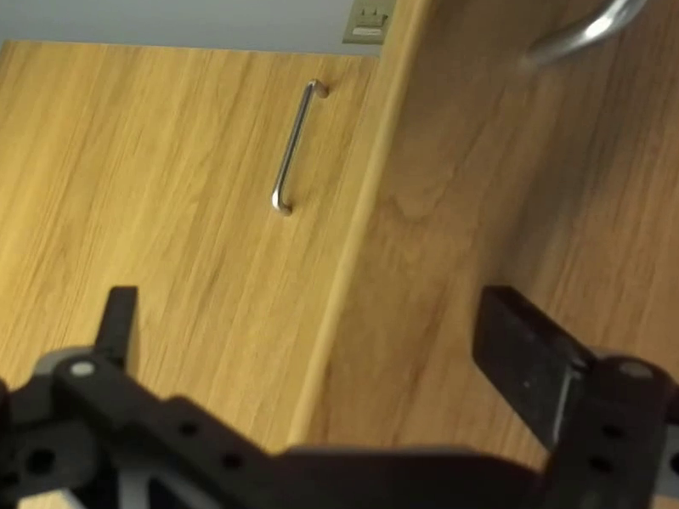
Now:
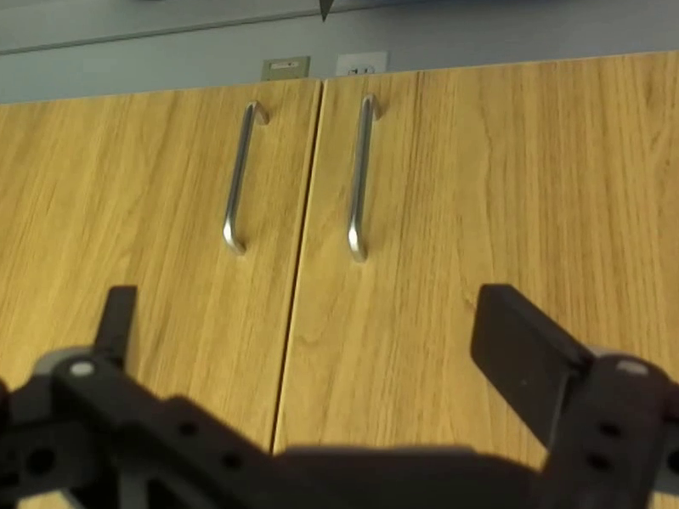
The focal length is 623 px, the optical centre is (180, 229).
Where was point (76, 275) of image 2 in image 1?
[154, 213]
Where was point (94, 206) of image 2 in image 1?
[173, 153]
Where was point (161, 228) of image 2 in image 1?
[225, 182]
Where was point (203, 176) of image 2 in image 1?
[265, 139]
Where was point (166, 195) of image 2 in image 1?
[232, 152]
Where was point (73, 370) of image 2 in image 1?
on the gripper
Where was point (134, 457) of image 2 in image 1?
on the gripper
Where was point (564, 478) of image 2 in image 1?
on the gripper
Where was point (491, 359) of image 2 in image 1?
on the gripper
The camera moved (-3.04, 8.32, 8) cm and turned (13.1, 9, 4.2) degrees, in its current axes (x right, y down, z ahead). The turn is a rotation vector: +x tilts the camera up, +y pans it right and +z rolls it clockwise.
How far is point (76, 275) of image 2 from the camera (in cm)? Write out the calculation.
Match in image 1: (154, 213)
Lens distortion: small
Corrected for the turn = (154, 213) rotated by (-13.1, -9, -4.2) degrees = (57, 364)
Disparity in y = 364 - 275 = 89 px
Pixels from centre = 364 - 229 = 135 px
Depth = (focal length * move down - pixels from centre * move ahead) / disparity = (623 * 8.32 - 135 * 8) / 89 = (5183.36 - 1080) / 89 = 4103.36 / 89 = 46.1 cm
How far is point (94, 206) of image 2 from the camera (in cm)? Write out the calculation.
Match in image 1: (173, 153)
Lens distortion: small
Corrected for the turn = (173, 153) rotated by (-13.1, -9, -4.2) degrees = (74, 301)
Disparity in y = 301 - 206 = 95 px
Pixels from centre = 301 - 229 = 72 px
Depth = (focal length * move down - pixels from centre * move ahead) / disparity = (623 * 8.32 - 72 * 8) / 95 = (5183.36 - 576) / 95 = 4607.36 / 95 = 48.5 cm
